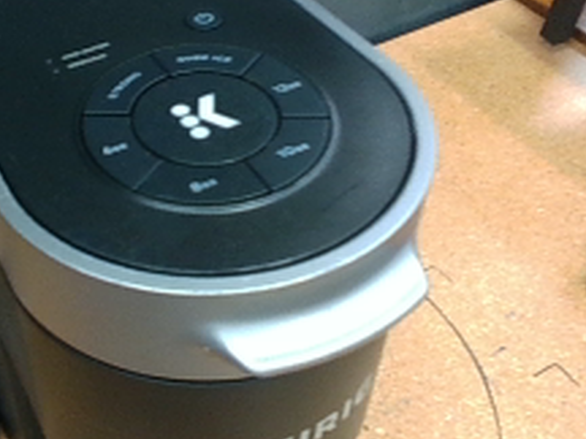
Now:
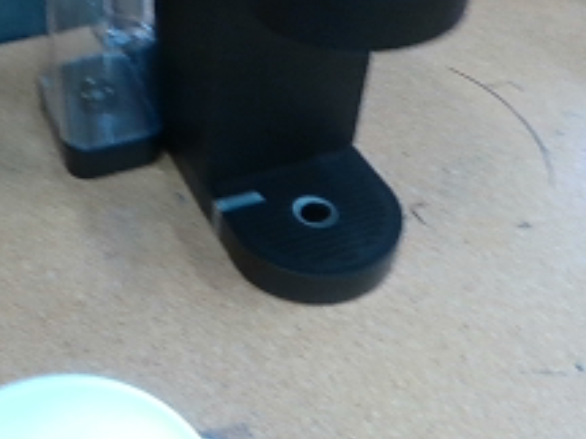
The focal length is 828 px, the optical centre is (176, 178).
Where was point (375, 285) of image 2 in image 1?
out of view
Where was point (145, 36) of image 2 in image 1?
out of view
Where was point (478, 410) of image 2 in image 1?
out of view
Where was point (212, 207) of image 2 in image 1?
out of view
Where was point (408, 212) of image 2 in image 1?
out of view
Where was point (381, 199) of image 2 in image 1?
out of view
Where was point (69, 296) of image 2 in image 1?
out of view
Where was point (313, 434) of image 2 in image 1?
out of view
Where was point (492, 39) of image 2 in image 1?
hidden
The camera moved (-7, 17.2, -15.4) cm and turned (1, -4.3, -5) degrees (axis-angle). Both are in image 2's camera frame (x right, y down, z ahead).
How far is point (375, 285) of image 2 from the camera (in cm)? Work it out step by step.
Same point in image 1: out of view, so can't triangulate
Estimated depth ~ 54.1 cm
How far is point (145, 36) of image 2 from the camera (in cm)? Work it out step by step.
Same point in image 1: out of view, so can't triangulate
Estimated depth ~ 51.2 cm
